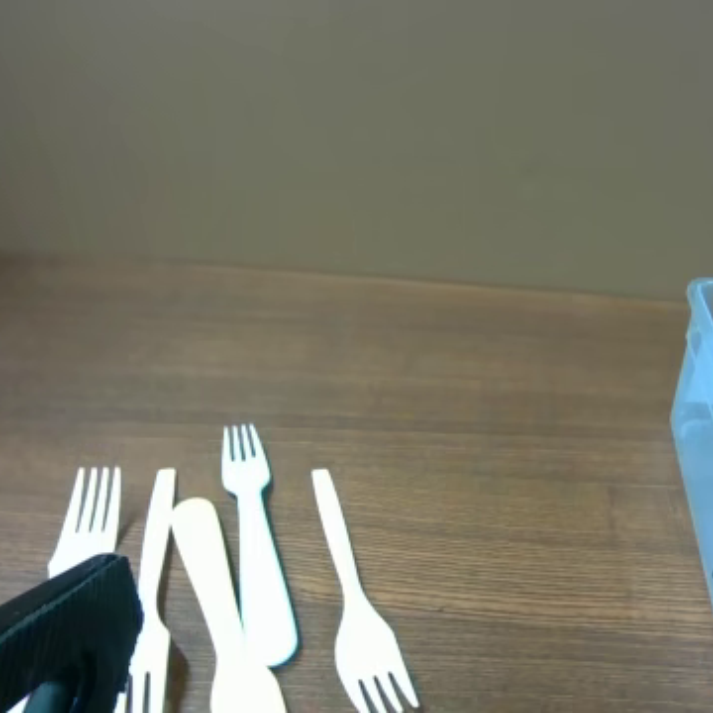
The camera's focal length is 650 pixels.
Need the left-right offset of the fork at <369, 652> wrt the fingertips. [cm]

Left 3.2 centimeters.

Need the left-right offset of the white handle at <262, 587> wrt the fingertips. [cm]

Left 8.4 centimeters.

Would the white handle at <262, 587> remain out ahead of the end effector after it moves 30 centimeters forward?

No.

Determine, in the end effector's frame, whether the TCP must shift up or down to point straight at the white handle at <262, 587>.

Down.

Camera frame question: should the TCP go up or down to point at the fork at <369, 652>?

Down.

